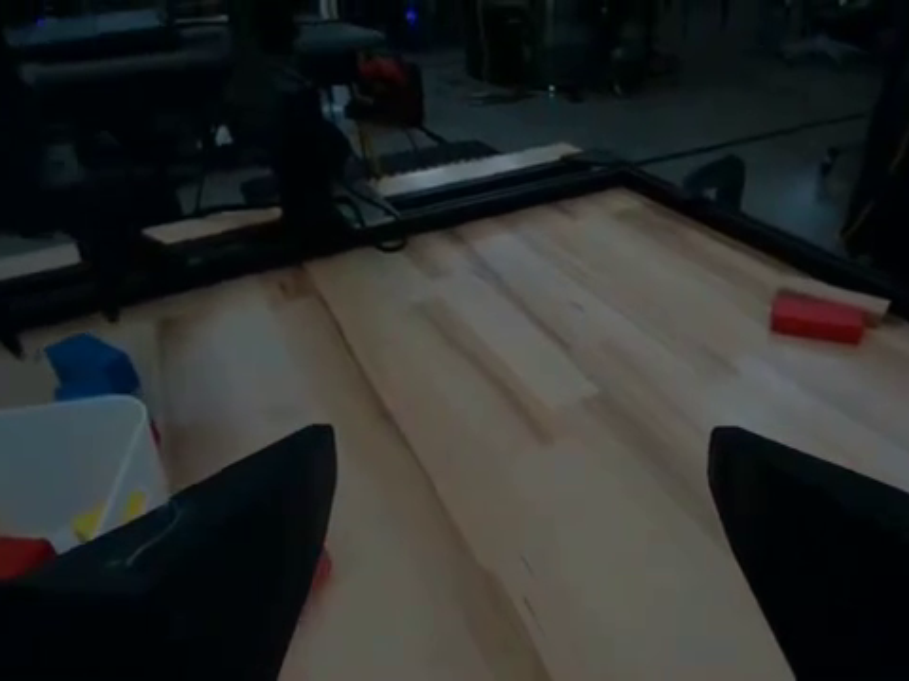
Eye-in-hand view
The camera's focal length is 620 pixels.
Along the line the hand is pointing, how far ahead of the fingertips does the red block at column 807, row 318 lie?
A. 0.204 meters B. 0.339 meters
B
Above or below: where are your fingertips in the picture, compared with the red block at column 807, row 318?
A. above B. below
B
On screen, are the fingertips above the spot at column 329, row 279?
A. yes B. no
B
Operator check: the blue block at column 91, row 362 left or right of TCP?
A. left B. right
A
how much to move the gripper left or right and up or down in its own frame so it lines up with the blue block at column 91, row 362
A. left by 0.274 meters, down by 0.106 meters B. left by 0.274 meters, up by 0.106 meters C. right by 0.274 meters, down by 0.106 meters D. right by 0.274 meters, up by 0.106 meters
A
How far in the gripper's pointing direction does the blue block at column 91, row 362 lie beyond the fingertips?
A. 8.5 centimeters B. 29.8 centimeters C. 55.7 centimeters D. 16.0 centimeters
B
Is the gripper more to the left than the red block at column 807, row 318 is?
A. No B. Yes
B
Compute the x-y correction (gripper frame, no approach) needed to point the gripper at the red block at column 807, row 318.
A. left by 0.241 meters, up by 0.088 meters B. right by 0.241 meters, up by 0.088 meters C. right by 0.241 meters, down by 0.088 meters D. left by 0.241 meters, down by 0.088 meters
C
